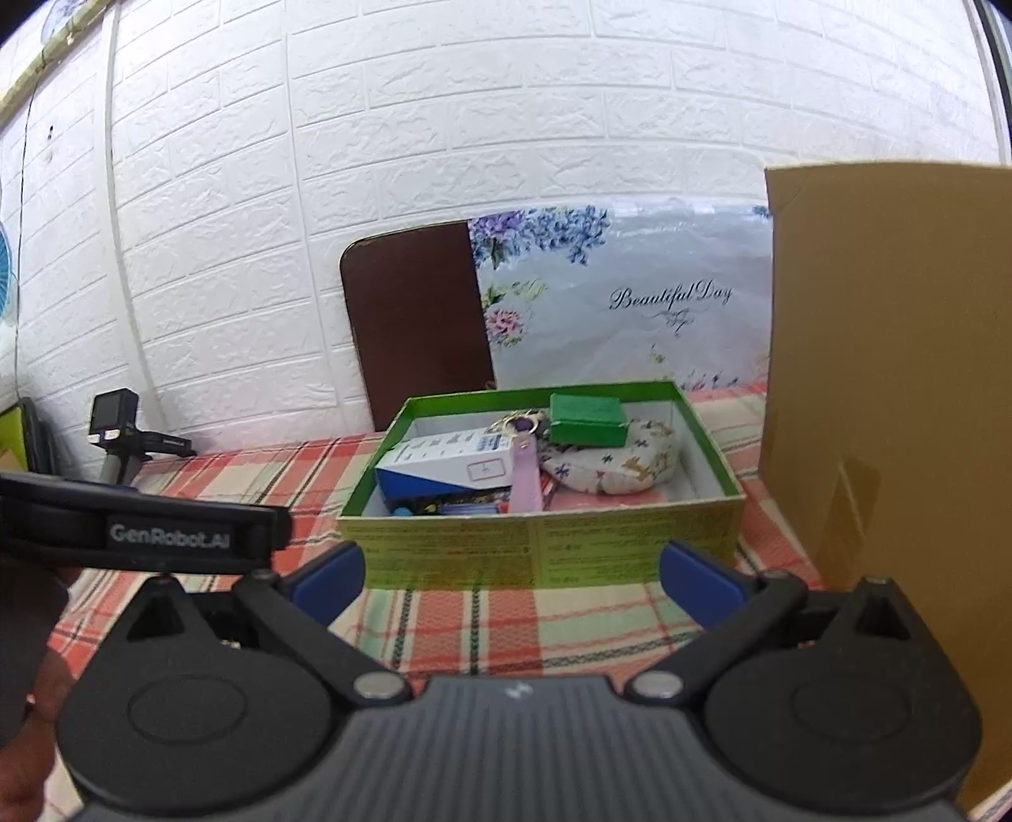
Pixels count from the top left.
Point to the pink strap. (525, 475)
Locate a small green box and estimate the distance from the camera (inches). (587, 419), 14 inches
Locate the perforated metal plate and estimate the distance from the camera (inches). Not visible
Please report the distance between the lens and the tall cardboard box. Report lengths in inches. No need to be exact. 8
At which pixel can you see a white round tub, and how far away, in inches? No white round tub in view
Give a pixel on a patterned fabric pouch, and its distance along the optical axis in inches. (614, 465), 13 inches
